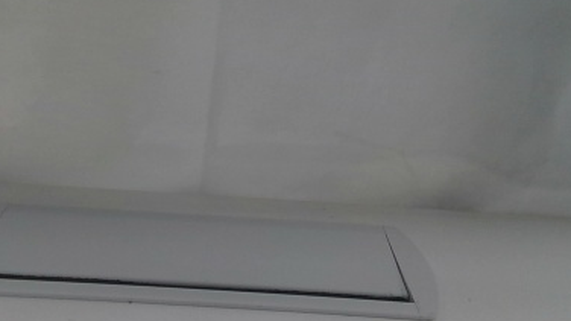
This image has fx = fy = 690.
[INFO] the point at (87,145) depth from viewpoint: 56 centimetres
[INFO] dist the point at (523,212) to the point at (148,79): 34 centimetres
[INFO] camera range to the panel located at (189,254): 48 centimetres
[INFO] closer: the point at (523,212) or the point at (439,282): The point at (439,282)
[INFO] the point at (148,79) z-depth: 53 centimetres
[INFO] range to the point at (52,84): 53 centimetres
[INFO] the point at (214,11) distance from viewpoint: 51 centimetres
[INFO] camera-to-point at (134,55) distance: 52 centimetres
